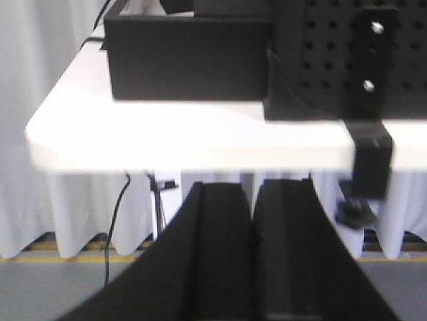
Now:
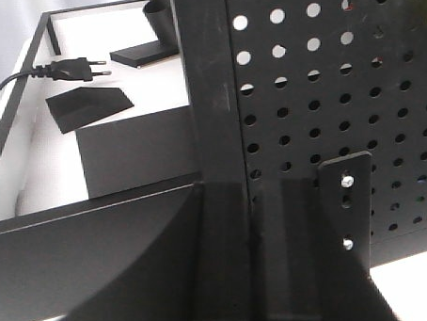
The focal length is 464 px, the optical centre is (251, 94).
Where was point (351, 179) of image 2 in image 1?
[381, 27]
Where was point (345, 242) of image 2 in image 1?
[368, 84]
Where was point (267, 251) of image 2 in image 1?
on the gripper
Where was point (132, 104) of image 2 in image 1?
hidden
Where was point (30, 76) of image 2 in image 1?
out of view
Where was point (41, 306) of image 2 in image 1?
[145, 88]
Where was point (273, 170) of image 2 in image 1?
[325, 5]
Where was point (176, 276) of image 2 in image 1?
on the gripper
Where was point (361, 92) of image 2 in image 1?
out of view
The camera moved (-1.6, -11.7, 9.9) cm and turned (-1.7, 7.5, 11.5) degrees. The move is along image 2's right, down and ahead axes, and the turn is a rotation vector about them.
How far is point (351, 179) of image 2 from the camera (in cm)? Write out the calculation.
Match in image 1: (381, 27)
Lens distortion: small
With the camera's turn undone = (381, 27) rotated by (1.7, -7.5, -11.5) degrees = (302, -3)
Disparity in y = -3 - 179 = -182 px
Pixels from centre = -3 - 94 = -97 px
Depth = (focal length × move down - pixels from centre × move ahead) / disparity = (464 × (-11.7) - (-97) × 9.9) / (-182) = (-5428.8 - (-960.3)) / (-182) = -4468.5 / (-182) = 24.6 cm
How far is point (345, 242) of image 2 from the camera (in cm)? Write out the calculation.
Match in image 1: (368, 84)
Lens distortion: small
With the camera's turn undone = (368, 84) rotated by (1.7, -7.5, -11.5) degrees = (300, 54)
Disparity in y = 54 - 242 = -188 px
Pixels from centre = 54 - 94 = -40 px
Depth = (focal length × move down - pixels from centre × move ahead) / disparity = (464 × (-11.7) - (-40) × 9.9) / (-188) = (-5428.8 - (-396)) / (-188) = -5032.8 / (-188) = 26.8 cm
